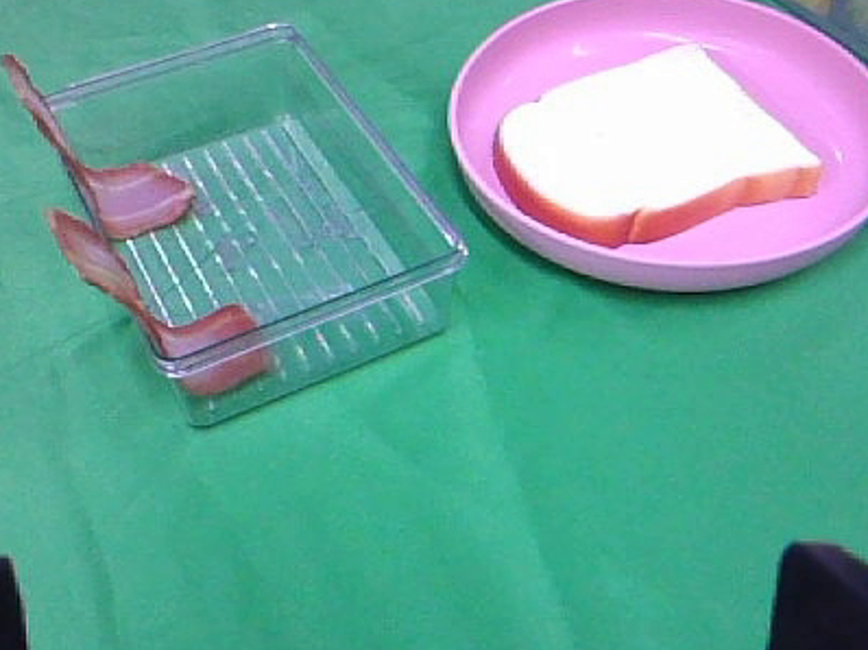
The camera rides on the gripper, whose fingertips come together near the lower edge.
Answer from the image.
How far from the camera would you say the bacon located at (134,199) is? Answer: About 0.527 meters from the camera.
how far left-right is the bacon located at (134,199) relative to the hand Answer: From here, 0.122 meters to the left.
